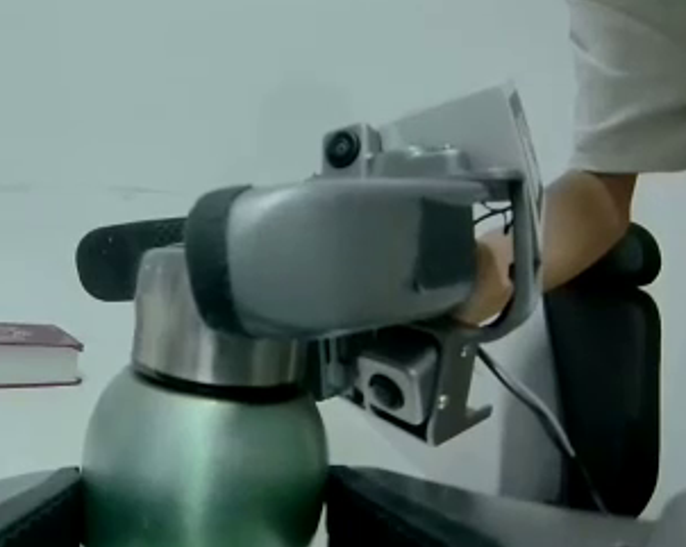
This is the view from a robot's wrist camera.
Question: Distance from the spot at (237, 423) to the green metal travel cup located at (203, 505)?
Answer: 18 mm.

Question: From the camera, how far is the spot at (196, 32)?
Answer: 590 mm.

Question: Verify: the spot at (35, 234) has smaller depth from the camera than the green metal travel cup located at (203, 505). Write 1 for yes and 0 for no.
Answer: 0

Question: What's the length of the vector from the spot at (210, 411) to the spot at (325, 371)?
Answer: 108 mm.

Question: Between the spot at (237, 423) and the spot at (325, 371), what's closest to the camera?
Answer: The spot at (237, 423).

Question: Please report the distance between the lens and the spot at (210, 411).
Answer: 59 mm.

Question: Less than 300 mm between the lens and the spot at (298, 178)? Write 1 for yes and 0 for no.
Answer: 0

